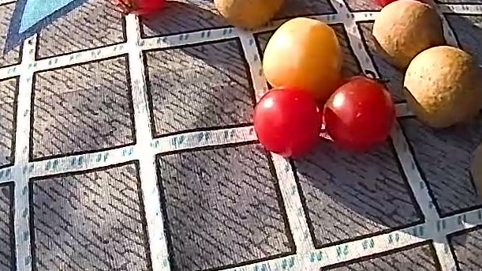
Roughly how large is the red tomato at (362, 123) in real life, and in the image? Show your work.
True size ≈ 2.0 cm
Edges: (343, 83), (374, 146)
Size in the image = √((374 - 343)² + (146 - 83)²) = 70 px
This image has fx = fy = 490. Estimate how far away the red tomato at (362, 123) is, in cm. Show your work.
Depth = focal length × true size / size in the image = 490 × 2.0 / 70 = 14.0 cm
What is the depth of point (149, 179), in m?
0.140
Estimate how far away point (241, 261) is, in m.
0.130
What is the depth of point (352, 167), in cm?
14.3
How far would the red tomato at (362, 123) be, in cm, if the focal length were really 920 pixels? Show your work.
Depth = focal length × true size / size in the image = 920 × 2.0 / 70 = 26.3 cm
